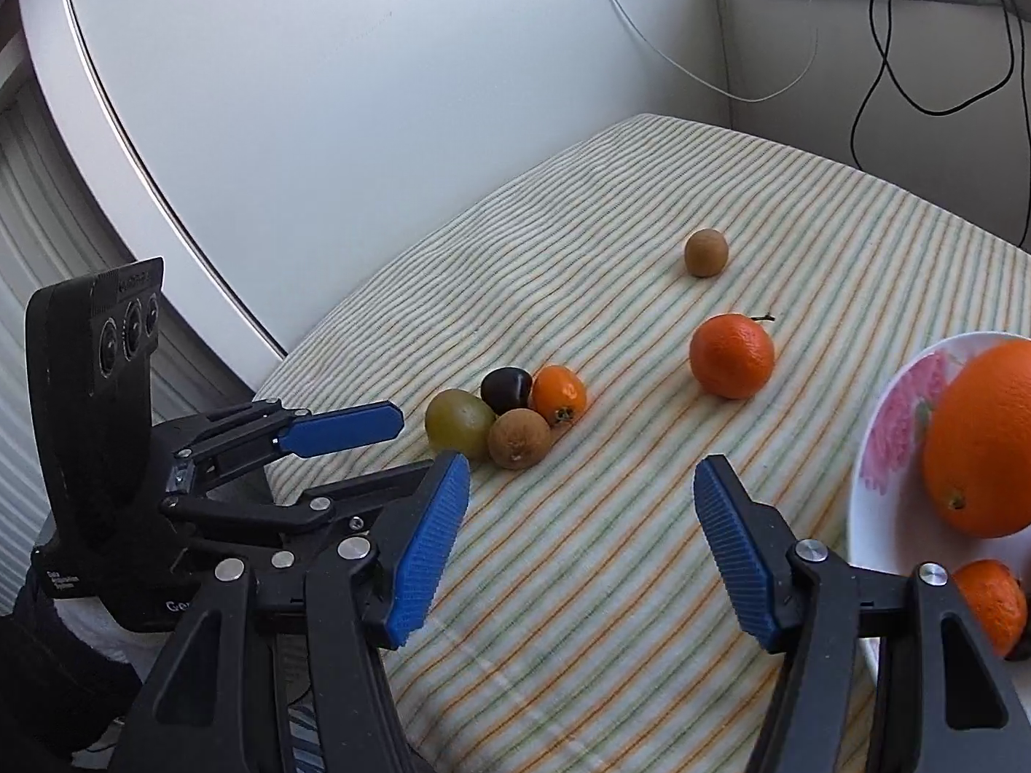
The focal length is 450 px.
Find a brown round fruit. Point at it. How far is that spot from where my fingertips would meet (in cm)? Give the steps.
Where the fingertips would meet: at (579, 471), depth ≈ 12.9 cm
Brown round fruit: at (519, 437), depth ≈ 18.2 cm
Forward = object depth − fingertip depth = 18.2 − 12.9 = 5.3 cm
Right of the fingertips ≈ -2.4 cm
Down from the fingertips ≈ 0.0 cm
Straight-line distance = √(forward² + right² + down²) = √(5.3² + (-2.4)² + 0.0²) = 5.8 cm
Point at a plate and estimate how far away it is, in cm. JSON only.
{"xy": [899, 532], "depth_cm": 11.9}
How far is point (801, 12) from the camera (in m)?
0.345
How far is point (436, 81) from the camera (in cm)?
29.1
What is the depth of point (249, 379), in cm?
28.3
